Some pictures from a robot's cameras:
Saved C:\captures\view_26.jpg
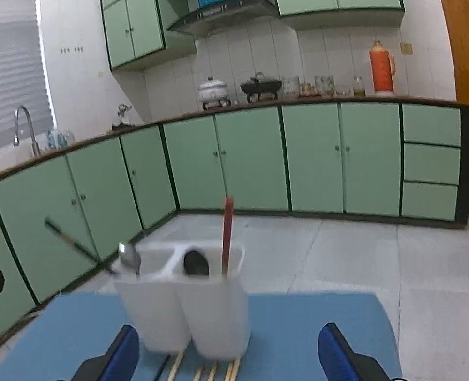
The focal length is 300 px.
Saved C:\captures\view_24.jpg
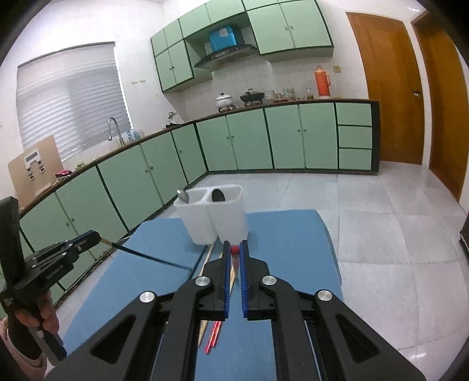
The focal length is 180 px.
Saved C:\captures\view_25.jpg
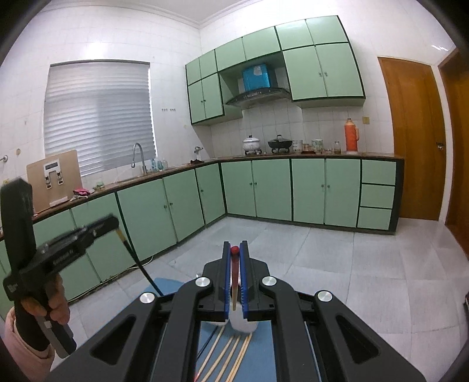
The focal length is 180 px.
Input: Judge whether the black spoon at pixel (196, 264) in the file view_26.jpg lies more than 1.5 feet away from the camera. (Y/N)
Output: N.
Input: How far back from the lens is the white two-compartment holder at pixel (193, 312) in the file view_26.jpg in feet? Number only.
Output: 1.0
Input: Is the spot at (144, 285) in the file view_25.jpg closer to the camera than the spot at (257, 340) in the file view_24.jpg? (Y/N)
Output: N.
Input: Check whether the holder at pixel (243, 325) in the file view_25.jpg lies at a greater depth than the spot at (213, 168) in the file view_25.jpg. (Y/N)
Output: N.
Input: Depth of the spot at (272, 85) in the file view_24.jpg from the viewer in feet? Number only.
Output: 6.4
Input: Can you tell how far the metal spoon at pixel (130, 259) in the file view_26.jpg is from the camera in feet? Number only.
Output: 1.1
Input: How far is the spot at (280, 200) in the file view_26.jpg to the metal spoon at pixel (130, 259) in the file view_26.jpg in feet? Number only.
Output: 5.6
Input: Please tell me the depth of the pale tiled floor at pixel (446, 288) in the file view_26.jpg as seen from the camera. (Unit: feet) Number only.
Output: 3.3
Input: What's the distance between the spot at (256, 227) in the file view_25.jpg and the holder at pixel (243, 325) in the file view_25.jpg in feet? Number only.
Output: 5.7
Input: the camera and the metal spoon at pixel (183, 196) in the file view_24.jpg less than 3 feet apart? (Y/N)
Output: Y.
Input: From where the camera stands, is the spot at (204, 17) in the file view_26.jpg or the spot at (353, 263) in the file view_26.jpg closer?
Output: spot at (353, 263) in the file view_26.jpg
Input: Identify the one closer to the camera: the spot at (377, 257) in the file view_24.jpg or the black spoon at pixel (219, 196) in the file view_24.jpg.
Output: black spoon at pixel (219, 196) in the file view_24.jpg
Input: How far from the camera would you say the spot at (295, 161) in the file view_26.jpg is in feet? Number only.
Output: 6.2
